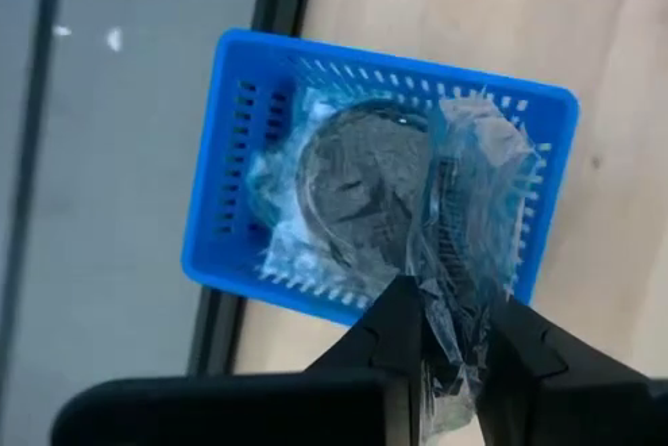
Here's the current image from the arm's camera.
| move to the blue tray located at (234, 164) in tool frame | left: 8.7 centimeters; up: 0.6 centimeters; forward: 9.9 centimeters |
